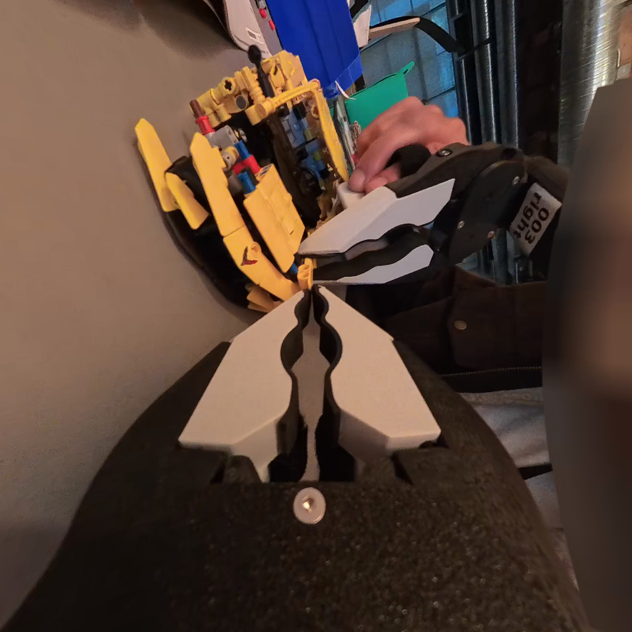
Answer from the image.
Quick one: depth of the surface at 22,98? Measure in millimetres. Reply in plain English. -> Looking through the camera, the surface at 22,98 is about 85 millimetres away.
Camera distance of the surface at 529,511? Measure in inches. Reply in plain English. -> The camera is separated from the surface at 529,511 by 2.1 inches.
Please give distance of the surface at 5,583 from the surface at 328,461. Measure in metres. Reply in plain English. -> The surface at 5,583 and the surface at 328,461 are 0.177 metres apart.
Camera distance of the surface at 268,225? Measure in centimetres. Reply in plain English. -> The depth of the surface at 268,225 is 13.2 centimetres.
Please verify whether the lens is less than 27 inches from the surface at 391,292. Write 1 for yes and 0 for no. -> 1
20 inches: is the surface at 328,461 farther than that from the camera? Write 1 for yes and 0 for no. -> 0
